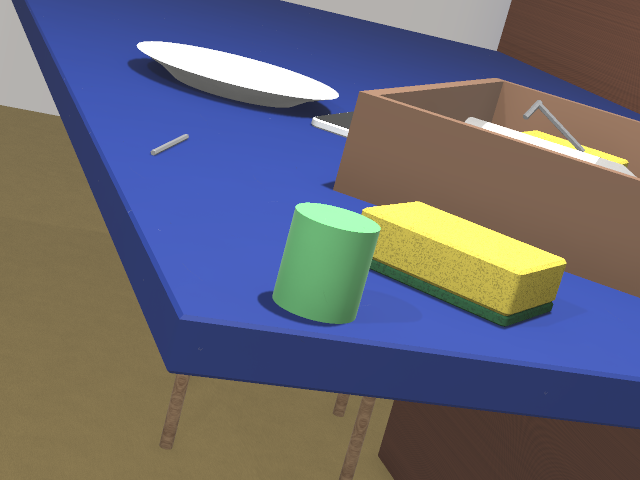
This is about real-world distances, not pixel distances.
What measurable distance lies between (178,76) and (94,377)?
68.35 inches

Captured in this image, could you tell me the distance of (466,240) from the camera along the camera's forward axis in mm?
716

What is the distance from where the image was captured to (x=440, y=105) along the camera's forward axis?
3.442ft

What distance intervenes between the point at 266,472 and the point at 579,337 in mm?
1932

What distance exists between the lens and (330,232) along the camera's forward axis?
60.4cm

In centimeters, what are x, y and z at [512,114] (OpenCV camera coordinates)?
(18.9, -12.3, 122.3)

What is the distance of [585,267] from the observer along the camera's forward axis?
2.771 feet

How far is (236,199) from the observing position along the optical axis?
80.9 centimetres

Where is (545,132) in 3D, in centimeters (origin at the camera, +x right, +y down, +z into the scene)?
(22.0, -10.5, 121.3)

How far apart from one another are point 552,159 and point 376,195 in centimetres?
13.0

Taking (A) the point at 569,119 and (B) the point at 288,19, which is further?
(B) the point at 288,19

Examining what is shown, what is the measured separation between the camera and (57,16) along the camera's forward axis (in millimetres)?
1401

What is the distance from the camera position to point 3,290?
125.23 inches

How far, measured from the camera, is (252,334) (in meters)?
0.588

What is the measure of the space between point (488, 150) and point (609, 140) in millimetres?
370

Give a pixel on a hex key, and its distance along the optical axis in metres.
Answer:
(556, 123), 1.112 metres

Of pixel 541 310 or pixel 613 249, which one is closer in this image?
pixel 541 310

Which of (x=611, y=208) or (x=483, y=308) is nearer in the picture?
(x=483, y=308)
